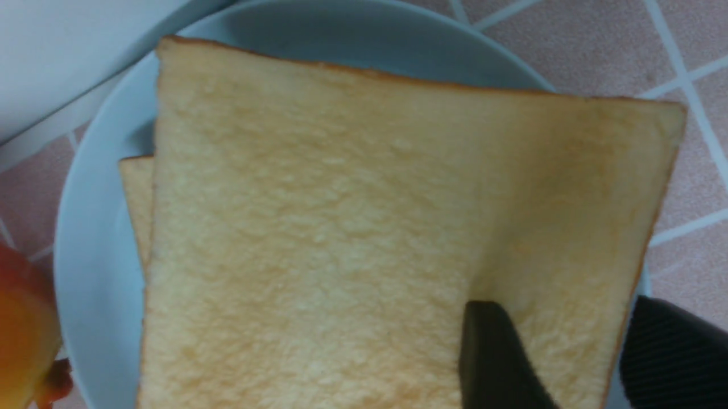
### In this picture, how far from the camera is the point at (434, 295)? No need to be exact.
11cm

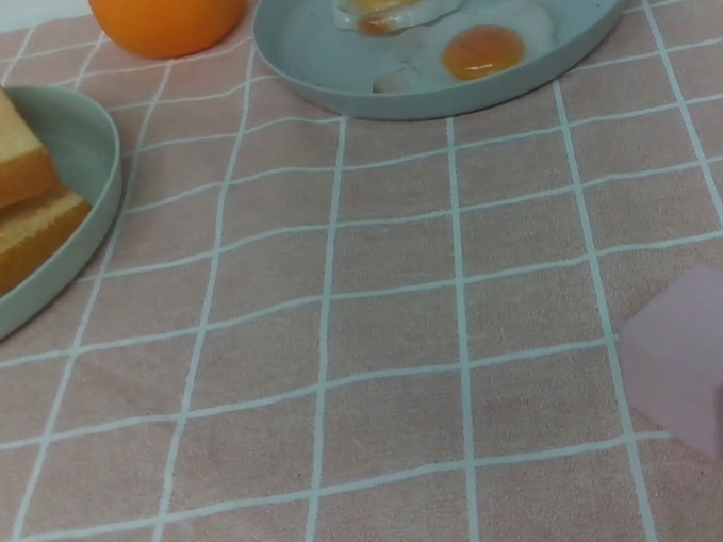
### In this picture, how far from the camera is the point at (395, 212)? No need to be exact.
38cm

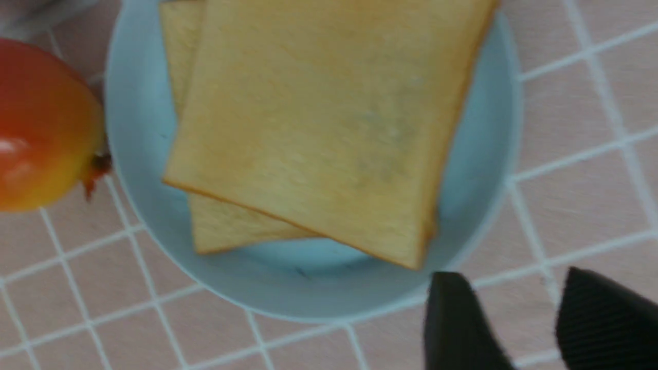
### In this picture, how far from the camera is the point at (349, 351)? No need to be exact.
23cm

